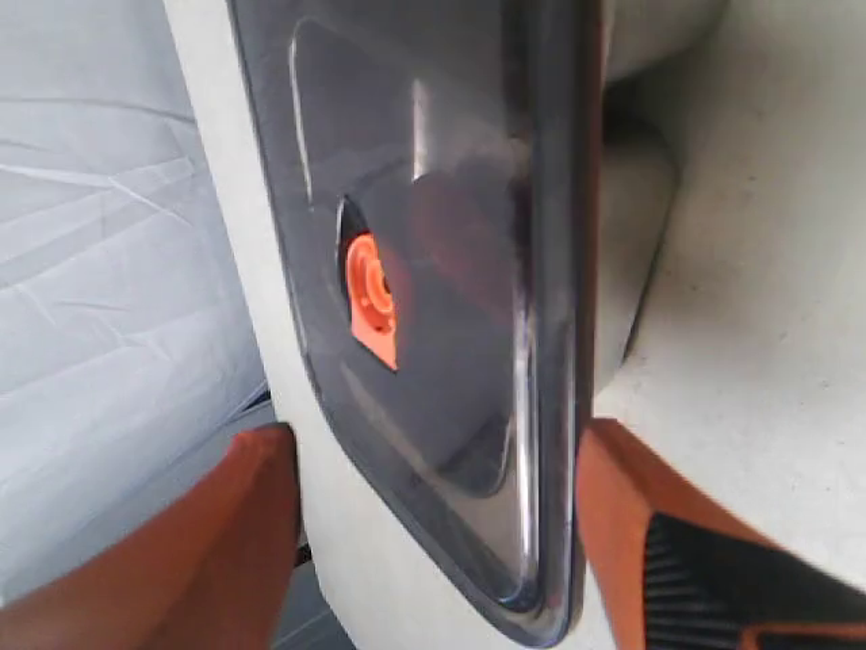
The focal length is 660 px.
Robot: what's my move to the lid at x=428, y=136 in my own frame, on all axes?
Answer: left by 0.1 inches, up by 2.1 inches, forward by 1.6 inches
